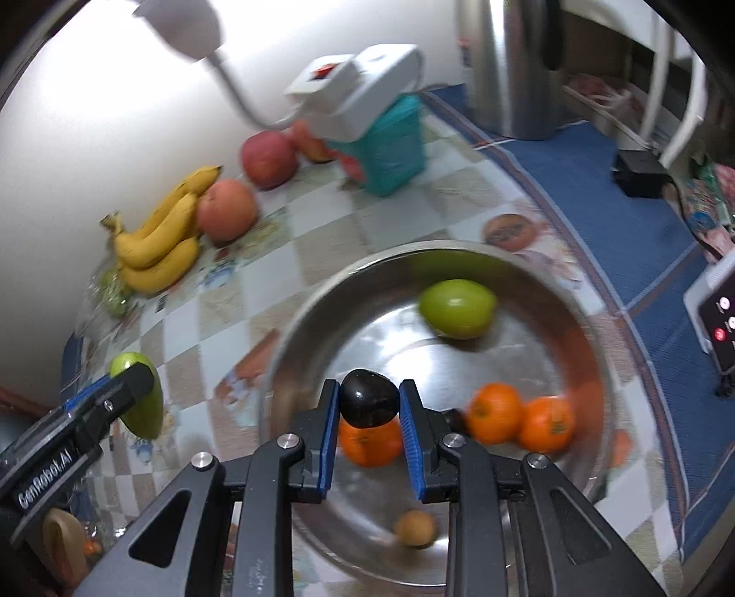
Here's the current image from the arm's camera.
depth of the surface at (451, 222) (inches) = 9.0
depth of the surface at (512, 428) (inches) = 5.3
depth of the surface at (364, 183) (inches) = 10.2
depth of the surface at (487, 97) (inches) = 8.9
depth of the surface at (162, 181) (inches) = 12.4
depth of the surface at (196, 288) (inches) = 11.5
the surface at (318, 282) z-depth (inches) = 9.5
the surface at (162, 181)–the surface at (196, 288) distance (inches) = 8.2
